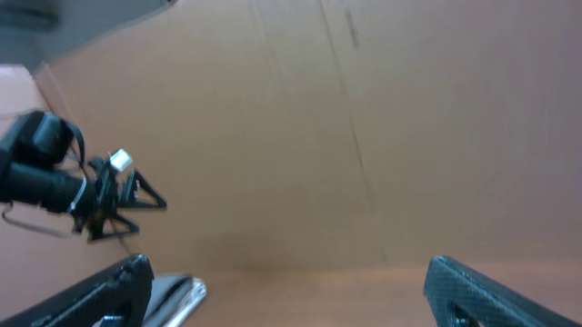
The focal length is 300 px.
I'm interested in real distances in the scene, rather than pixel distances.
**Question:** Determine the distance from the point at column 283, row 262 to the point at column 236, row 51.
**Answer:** Roughly 58.4 centimeters

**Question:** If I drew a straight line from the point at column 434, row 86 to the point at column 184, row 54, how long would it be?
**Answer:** Roughly 59.3 centimeters

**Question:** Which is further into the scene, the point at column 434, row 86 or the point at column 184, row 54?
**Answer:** The point at column 184, row 54

